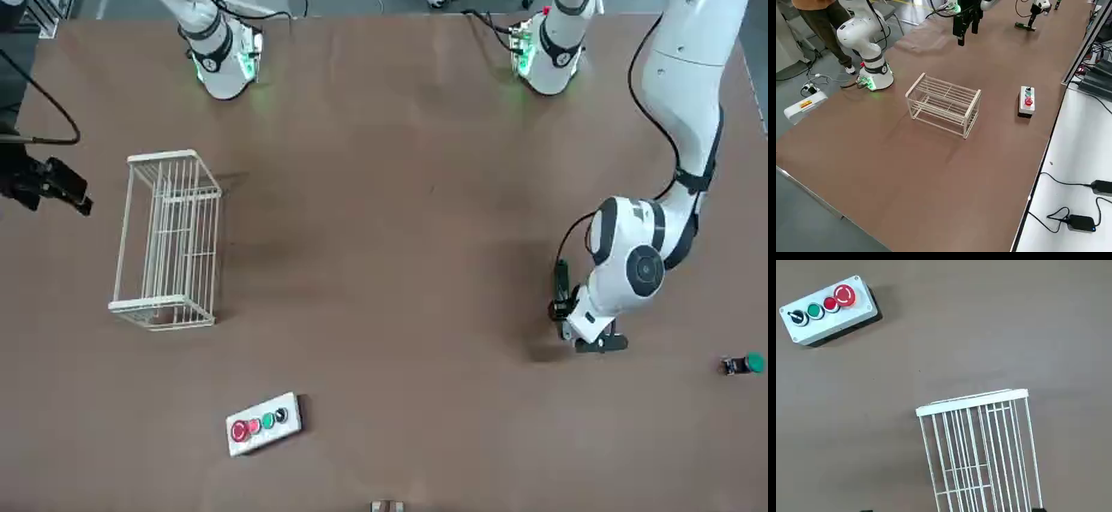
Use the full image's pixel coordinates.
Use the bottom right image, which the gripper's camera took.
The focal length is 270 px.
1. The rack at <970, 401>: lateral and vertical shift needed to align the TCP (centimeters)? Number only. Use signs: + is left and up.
-0.9, 4.8
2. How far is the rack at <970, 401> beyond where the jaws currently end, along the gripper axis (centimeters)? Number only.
27.2
